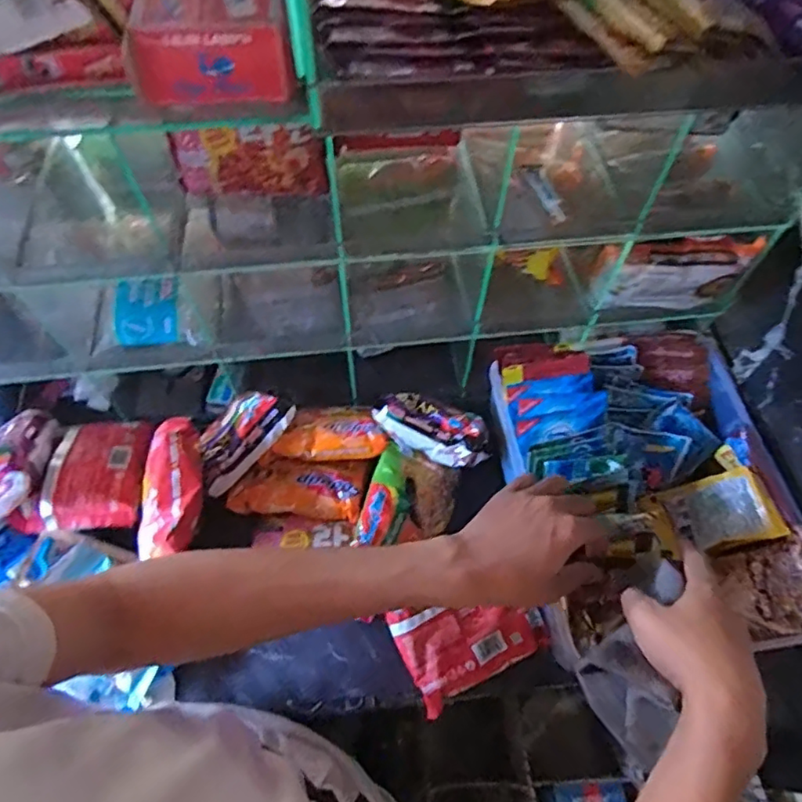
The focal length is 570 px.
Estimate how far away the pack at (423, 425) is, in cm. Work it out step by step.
Endpoints: (372, 411), (488, 452)
Actual span ≈ 12.7 cm
Span in pixels = √((488 - 372)² + (452 - 411)²) = 123 px
Distance from the camera = focal length × actual span / span in pixels = 570 × 12.7 / 123 = 58.9 cm
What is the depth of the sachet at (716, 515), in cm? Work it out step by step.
Endpoints: (673, 530), (771, 498)
Actual span ≈ 10.4 cm
Span in pixels = √((771 - 673)² + (530 - 498)²) = 103 px
Distance from the camera = focal length × actual span / span in pixels = 570 × 10.4 / 103 = 57.6 cm
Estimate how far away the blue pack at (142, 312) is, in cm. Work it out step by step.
Endpoints: (145, 279), (145, 346)
Actual span ≈ 6.9 cm
Span in pixels = 346 - 279 = 67 px
Distance from the camera = focal length × actual span / span in pixels = 570 × 6.9 / 67 = 58.7 cm
